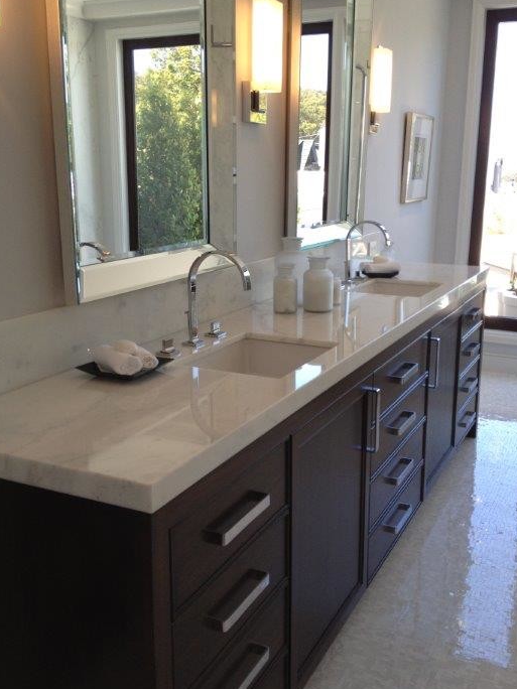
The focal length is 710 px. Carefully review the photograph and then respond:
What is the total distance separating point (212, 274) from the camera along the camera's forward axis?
7.76ft

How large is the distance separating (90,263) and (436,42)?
3504mm

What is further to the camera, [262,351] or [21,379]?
[262,351]

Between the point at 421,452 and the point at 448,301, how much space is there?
61cm

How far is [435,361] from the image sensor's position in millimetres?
2742

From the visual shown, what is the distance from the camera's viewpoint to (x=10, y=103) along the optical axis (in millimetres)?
1520

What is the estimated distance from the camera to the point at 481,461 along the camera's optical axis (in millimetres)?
3409

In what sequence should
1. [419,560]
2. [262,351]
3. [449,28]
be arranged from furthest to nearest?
1. [449,28]
2. [419,560]
3. [262,351]

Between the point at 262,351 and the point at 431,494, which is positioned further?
the point at 431,494

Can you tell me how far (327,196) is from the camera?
10.1 feet

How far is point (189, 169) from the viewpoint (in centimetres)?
215

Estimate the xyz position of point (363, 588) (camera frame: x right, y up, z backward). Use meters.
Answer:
(0.33, -0.76, -2.23)

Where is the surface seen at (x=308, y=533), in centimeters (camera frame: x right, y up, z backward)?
(12, -46, -175)

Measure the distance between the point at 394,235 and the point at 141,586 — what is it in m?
3.30

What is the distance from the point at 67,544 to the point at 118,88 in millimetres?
1145

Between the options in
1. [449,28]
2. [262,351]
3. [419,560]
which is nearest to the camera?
[262,351]

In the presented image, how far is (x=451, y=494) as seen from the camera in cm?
307

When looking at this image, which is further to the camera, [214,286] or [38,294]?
[214,286]

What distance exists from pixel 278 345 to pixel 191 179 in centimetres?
57

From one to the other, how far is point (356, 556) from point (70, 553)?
114 cm

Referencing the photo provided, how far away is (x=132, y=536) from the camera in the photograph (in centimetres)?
115

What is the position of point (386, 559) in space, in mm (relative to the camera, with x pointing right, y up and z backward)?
(453, -762, -2533)

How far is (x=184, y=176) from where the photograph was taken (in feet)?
6.99
